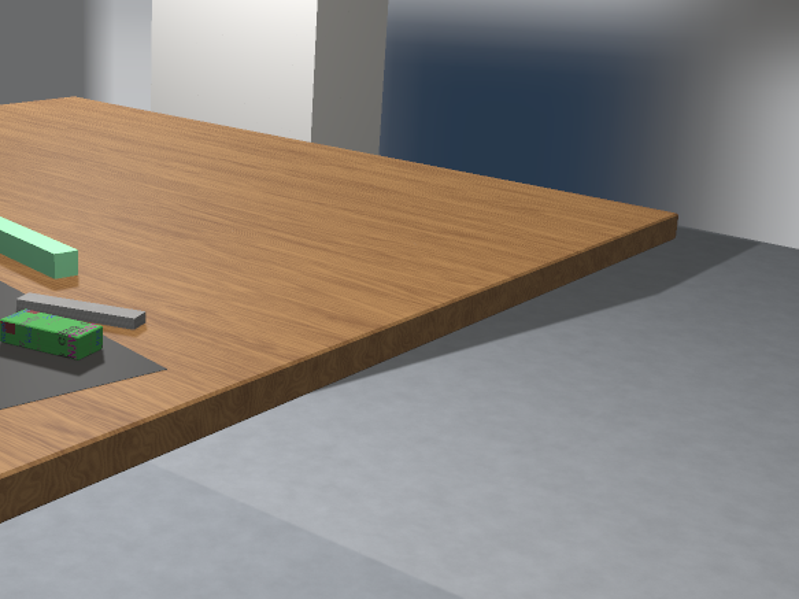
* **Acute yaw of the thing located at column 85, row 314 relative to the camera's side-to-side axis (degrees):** 16 degrees
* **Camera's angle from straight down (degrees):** 73 degrees
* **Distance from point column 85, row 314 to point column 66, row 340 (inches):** 3 in
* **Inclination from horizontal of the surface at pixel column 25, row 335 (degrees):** 90 degrees
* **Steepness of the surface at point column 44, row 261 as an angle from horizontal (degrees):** 90 degrees
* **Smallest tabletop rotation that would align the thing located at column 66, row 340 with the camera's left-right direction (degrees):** 22 degrees
